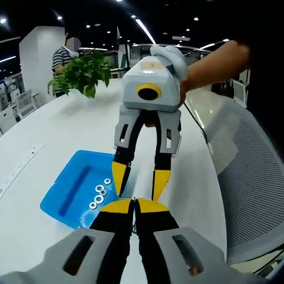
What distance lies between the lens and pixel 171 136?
6.58 inches

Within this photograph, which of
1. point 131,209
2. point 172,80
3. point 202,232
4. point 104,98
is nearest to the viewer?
point 131,209

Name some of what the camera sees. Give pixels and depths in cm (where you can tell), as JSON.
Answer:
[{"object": "container", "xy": [75, 188], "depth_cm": 23.6}, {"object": "mesh chair", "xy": [255, 177]}]

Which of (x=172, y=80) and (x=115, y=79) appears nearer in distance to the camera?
(x=172, y=80)

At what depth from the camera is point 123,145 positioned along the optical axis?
0.171 metres

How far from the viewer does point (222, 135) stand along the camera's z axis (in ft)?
1.162

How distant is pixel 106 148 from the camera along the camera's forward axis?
1.185 ft

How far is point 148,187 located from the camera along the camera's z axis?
0.836ft

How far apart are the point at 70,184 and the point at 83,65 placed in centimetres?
59.7

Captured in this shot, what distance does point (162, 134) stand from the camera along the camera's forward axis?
16.8 centimetres

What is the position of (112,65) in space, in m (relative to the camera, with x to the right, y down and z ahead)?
(-0.167, -0.444, 0.617)

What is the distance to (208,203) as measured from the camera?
0.211m

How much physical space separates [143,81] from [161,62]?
0.036m

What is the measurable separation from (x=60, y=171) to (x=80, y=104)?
1.957ft

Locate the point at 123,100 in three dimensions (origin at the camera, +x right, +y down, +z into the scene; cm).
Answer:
(-2.3, -5.4, 15.6)

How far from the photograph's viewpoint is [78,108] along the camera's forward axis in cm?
66.7

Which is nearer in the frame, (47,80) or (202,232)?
(202,232)

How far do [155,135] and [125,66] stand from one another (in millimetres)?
1818
